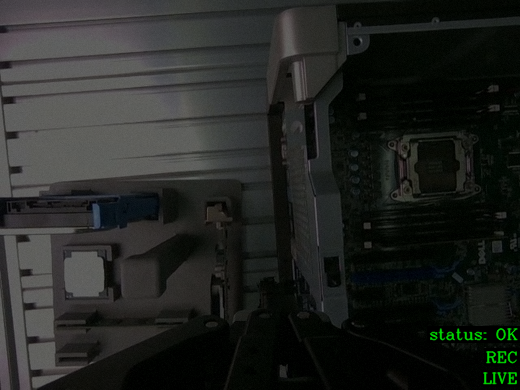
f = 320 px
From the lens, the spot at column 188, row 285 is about 36.7 cm away.
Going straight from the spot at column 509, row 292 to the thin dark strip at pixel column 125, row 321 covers 42.4 cm.
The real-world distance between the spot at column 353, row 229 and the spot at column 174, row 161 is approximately 21.5 cm.
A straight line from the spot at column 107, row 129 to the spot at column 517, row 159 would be 46.6 cm long.
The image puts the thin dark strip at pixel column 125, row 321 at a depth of 35.2 cm.
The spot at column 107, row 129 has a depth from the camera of 36.6 cm.
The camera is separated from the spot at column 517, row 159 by 35.3 cm.
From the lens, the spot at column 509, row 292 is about 34.8 cm away.
